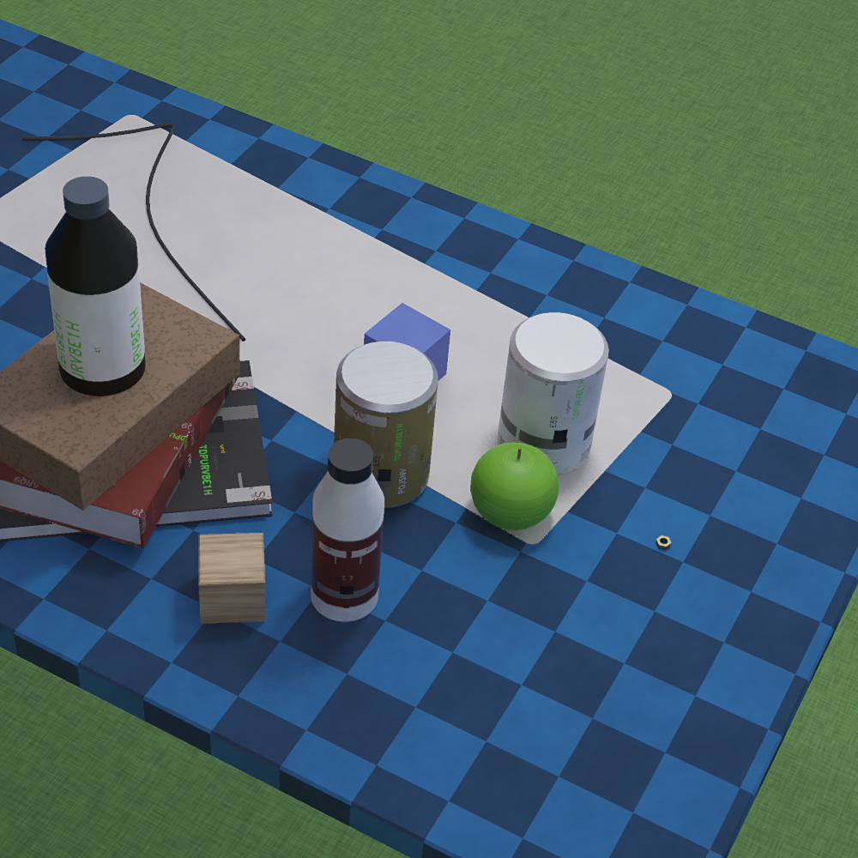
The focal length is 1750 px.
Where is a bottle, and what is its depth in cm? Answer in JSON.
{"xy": [95, 293], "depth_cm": 119.0}
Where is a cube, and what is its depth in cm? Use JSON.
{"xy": [232, 577], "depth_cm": 120.7}
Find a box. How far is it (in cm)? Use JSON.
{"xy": [118, 425], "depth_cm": 123.9}
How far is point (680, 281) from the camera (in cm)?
152.9
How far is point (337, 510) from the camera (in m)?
1.167
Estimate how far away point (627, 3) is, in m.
3.235
